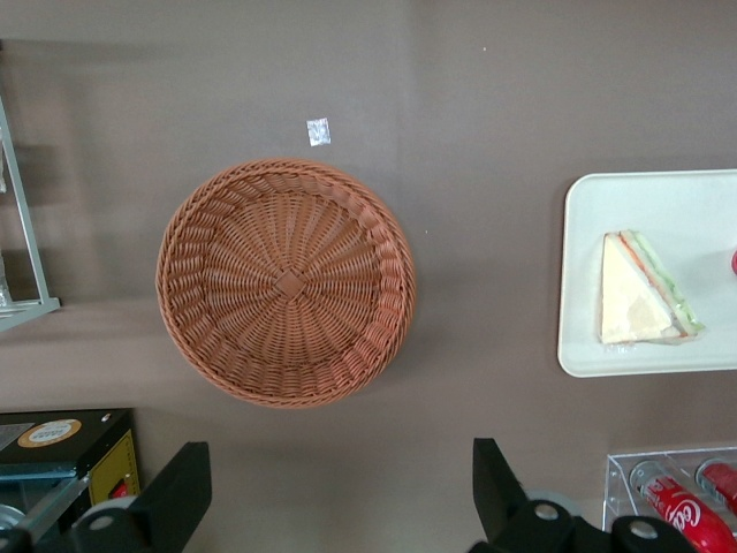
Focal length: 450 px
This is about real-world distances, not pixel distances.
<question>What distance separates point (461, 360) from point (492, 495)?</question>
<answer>Somewhere around 48.1 centimeters.</answer>
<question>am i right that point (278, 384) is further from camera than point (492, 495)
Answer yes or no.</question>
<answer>yes</answer>
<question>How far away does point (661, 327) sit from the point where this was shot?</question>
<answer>I'd estimate 49.7 centimeters.</answer>
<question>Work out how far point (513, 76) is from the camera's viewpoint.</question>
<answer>I'd estimate 52.5 centimeters.</answer>
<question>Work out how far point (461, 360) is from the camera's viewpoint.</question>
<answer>The camera is 59.3 centimeters from point (461, 360).</answer>
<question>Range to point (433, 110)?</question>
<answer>About 53.0 centimeters.</answer>
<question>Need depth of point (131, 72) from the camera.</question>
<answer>51.1 centimeters, roughly.</answer>
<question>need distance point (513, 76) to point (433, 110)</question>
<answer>It comes to 10.1 centimeters.</answer>
